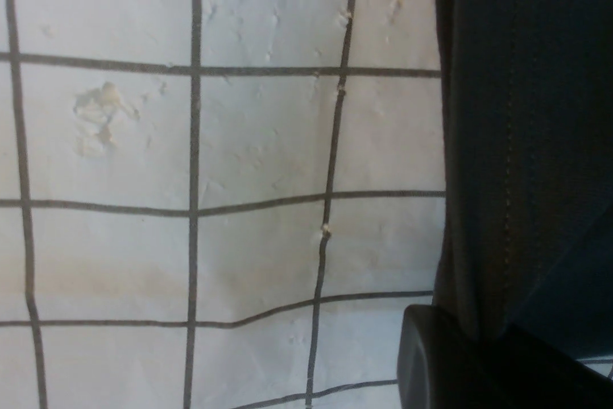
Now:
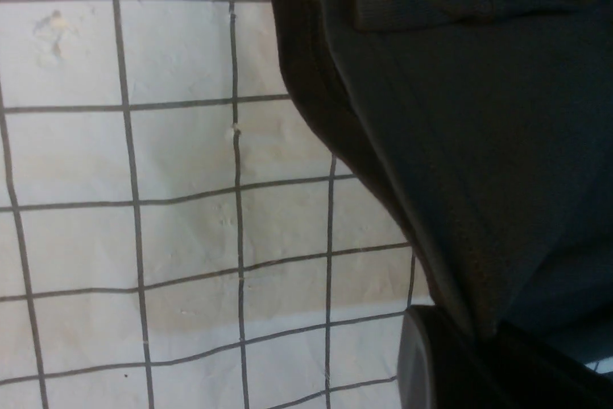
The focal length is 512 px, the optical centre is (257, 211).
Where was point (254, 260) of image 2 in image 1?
[326, 384]
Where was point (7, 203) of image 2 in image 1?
[25, 318]
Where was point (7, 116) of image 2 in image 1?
[34, 210]
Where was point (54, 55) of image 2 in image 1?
[101, 137]
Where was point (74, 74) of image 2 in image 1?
[126, 161]
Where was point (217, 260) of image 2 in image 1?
[281, 385]
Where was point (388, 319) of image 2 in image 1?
out of view
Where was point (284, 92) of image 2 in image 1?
[394, 188]
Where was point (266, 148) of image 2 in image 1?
[359, 256]
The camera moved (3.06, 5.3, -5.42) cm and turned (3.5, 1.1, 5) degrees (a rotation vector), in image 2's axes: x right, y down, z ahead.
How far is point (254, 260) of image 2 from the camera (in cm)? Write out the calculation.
In image 1: (326, 384)
Lens distortion: small
With the camera's turn undone = (326, 384) rotated by (-3.5, -1.1, -5) degrees = (334, 413)
Parallax in y = 413 - 260 = 153 px
Pixels from centre = 413 - 211 = 202 px
Depth = (focal length × move down - pixels from centre × move ahead) / parallax = (512 × 5.3 - 202 × (-5.42)) / 153 = (2713.6 - (-1094.84)) / 153 = 3808.44 / 153 = 24.9 cm
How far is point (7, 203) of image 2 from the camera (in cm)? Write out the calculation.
In image 1: (25, 318)
Lens distortion: small
With the camera's turn undone = (25, 318) rotated by (-3.5, -1.1, -5) degrees = (21, 373)
Parallax in y = 373 - 203 = 170 px
Pixels from centre = 373 - 211 = 162 px
Depth = (focal length × move down - pixels from centre × move ahead) / parallax = (512 × 5.3 - 162 × (-5.42)) / 170 = (2713.6 - (-878.04)) / 170 = 3591.64 / 170 = 21.1 cm
